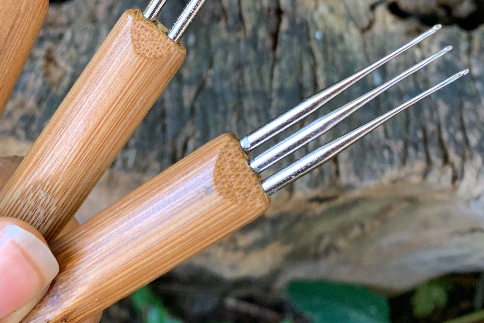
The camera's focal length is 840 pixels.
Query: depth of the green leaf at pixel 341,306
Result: approximately 236mm
